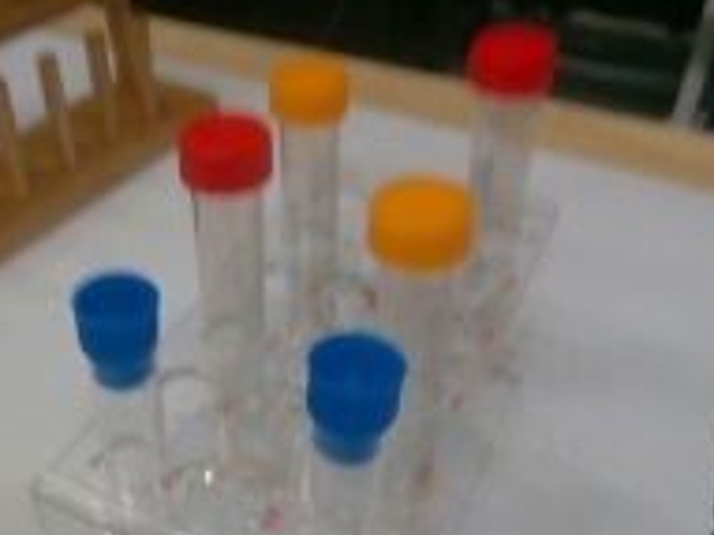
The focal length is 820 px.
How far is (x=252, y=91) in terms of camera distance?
0.49m

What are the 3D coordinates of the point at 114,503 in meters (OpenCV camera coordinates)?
(-0.052, 0.050, 0.165)

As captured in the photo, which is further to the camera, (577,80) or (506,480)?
(577,80)

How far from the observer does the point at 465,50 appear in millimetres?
1959

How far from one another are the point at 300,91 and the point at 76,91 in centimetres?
32.7

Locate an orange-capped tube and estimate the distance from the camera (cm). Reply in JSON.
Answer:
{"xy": [420, 230], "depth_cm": 16.2}

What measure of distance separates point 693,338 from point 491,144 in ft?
0.47

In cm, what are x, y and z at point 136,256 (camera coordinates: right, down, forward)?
(-9.9, -0.5, 35.6)

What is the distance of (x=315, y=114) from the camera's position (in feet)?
0.70

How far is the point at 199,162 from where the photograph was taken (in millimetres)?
173

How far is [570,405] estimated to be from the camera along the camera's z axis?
29.1 cm

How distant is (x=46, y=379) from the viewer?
29.2 cm

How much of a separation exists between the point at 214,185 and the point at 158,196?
23.2 centimetres

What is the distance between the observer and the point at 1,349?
303mm

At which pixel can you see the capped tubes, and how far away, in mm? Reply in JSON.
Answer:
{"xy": [327, 248], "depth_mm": 244}

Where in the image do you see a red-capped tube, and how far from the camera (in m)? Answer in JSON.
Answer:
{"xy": [229, 159], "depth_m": 0.172}

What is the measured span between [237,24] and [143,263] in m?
1.42

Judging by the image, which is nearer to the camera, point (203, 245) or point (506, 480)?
point (203, 245)

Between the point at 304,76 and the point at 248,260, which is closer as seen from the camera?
the point at 248,260

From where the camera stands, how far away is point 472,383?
0.652 feet
